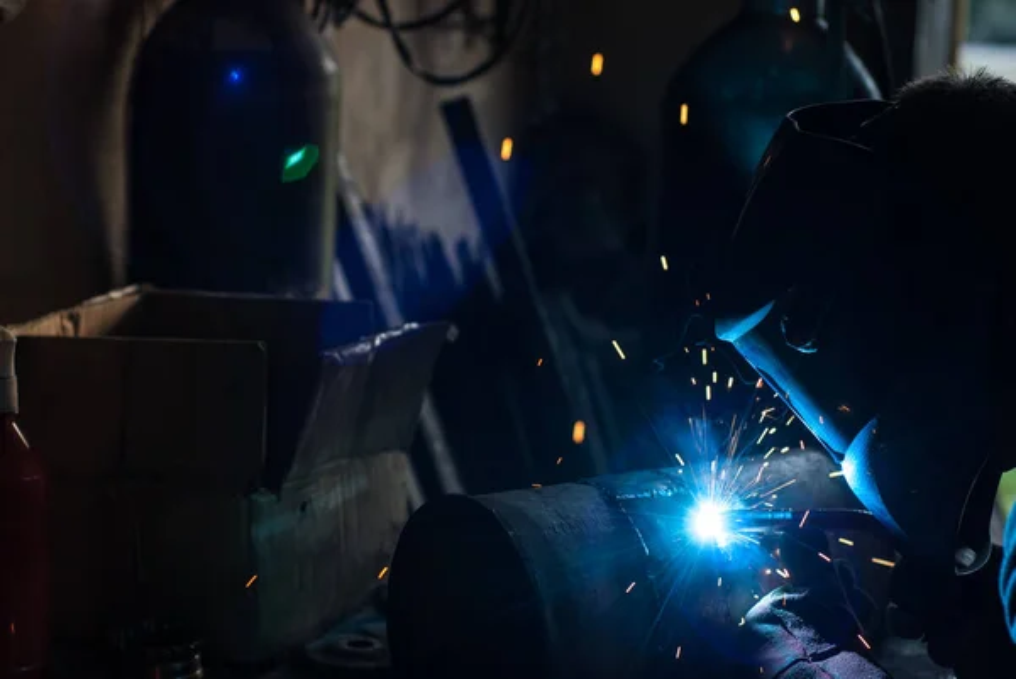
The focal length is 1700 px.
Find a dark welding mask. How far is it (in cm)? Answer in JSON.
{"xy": [871, 325], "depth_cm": 118.6}
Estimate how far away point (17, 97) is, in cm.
163.4
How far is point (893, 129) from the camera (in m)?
1.177
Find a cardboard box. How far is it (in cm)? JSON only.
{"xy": [222, 461], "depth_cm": 135.3}
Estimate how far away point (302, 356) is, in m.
1.390
